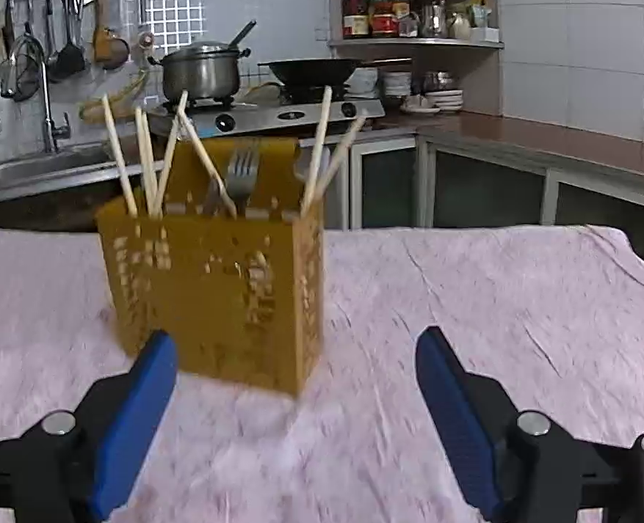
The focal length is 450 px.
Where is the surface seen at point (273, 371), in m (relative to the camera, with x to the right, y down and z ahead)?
(-0.033, 0.078, 0.311)

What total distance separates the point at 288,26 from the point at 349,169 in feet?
2.615

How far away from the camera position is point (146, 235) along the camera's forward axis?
0.954 feet

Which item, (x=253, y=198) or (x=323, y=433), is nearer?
(x=323, y=433)

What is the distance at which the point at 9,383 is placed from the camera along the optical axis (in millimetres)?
297

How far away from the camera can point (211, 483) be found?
24.1cm

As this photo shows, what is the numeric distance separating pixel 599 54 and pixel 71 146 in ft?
6.345

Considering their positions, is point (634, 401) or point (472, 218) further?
point (472, 218)

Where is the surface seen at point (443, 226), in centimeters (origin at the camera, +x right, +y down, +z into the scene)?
(43.4, -12.0, 156.8)

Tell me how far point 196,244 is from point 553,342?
0.301m

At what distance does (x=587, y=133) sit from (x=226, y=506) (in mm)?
1692

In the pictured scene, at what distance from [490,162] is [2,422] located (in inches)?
53.65

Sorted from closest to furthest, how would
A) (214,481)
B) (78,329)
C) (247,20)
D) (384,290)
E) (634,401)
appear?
(214,481) < (634,401) < (78,329) < (384,290) < (247,20)

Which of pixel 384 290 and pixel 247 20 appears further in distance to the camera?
pixel 247 20

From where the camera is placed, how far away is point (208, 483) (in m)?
0.240

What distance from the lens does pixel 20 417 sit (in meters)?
0.265

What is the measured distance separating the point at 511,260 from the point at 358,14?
1641 mm

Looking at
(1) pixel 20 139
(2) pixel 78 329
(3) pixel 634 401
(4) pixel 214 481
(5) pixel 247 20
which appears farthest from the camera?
(5) pixel 247 20

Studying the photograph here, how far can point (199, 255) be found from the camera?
0.286 meters

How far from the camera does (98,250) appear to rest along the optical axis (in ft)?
1.781

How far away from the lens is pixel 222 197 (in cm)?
32.9

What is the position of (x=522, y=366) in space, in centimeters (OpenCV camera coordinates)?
(16.0, 8.6, 33.0)

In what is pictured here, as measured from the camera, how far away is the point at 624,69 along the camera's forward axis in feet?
4.136
